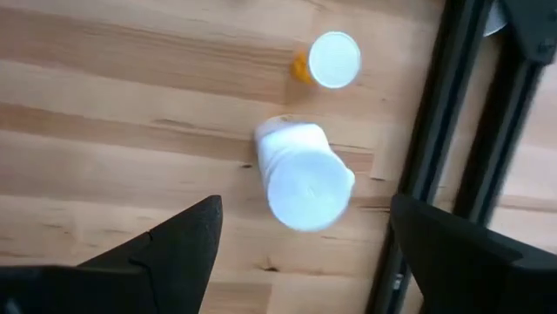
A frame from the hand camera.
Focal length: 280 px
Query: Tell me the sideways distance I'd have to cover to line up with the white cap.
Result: 0.011 metres to the right
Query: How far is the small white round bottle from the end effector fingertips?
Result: around 0.017 metres
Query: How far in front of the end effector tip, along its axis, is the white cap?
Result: around 0.049 metres
